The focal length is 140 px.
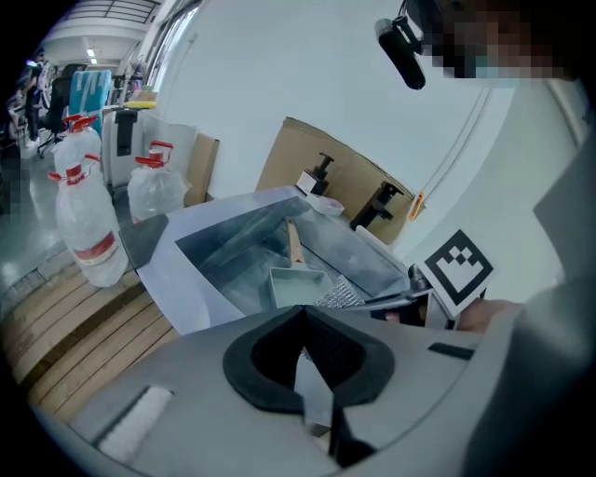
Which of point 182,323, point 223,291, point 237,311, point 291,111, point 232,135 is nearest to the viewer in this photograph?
point 182,323

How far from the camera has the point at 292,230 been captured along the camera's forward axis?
1.280 ft

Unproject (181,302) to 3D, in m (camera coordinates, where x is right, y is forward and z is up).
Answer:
(-0.100, 0.092, -0.055)

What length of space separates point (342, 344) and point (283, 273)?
24.8 cm

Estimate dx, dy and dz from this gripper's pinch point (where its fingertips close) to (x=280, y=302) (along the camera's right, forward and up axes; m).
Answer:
(-0.046, 0.158, -0.079)

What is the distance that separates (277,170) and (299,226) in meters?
0.28

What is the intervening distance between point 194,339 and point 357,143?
582 millimetres

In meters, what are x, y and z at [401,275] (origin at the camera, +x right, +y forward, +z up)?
(0.314, 0.369, -0.118)

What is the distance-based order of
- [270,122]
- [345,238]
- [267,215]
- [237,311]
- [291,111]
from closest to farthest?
[237,311], [267,215], [345,238], [291,111], [270,122]

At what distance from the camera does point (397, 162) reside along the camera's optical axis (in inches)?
15.35

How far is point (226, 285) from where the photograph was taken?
0.24 m

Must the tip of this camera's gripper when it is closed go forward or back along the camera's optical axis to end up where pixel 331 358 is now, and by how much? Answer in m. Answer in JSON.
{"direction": "back", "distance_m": 0.039}

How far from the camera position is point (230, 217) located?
198 millimetres

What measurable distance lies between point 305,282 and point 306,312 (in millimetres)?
253

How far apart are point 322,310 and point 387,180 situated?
0.48 meters

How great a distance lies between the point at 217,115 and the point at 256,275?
2.864ft

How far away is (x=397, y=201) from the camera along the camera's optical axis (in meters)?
0.42

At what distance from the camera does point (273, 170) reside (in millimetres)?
558

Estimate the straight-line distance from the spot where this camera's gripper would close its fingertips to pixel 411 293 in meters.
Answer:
0.10

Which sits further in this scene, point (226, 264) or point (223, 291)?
point (226, 264)

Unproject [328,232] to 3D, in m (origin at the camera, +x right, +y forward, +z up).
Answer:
(0.085, 0.412, 0.013)

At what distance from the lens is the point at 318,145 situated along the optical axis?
456mm

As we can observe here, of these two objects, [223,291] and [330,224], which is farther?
[330,224]

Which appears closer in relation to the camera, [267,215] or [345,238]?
[267,215]

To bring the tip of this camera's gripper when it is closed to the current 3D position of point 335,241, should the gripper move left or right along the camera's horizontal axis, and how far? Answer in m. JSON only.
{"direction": "right", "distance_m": 0.100}

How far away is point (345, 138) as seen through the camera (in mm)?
424

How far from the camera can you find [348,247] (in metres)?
0.40
